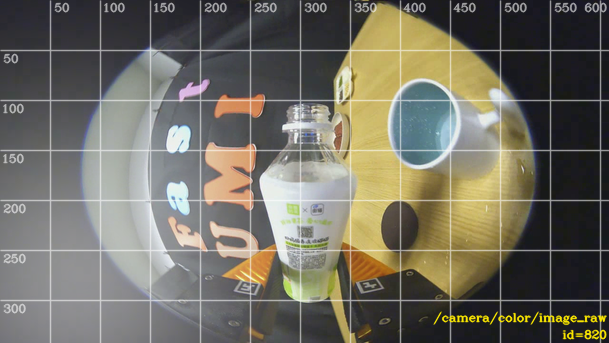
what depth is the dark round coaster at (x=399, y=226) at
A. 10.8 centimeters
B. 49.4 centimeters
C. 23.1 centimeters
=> C
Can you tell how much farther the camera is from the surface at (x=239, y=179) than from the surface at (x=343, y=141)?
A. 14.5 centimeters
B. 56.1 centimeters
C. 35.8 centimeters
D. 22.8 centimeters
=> D
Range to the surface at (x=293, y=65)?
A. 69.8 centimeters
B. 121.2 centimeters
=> A
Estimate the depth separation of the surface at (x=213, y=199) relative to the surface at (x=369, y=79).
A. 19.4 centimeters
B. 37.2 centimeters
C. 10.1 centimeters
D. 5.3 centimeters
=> B
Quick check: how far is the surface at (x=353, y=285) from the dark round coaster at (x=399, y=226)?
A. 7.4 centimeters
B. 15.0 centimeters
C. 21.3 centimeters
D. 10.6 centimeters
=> C
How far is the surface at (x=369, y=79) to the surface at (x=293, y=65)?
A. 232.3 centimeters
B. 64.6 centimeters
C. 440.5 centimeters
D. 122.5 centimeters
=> B
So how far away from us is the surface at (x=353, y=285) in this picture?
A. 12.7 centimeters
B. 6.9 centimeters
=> B
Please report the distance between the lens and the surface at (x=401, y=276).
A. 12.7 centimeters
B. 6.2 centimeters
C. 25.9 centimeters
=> B
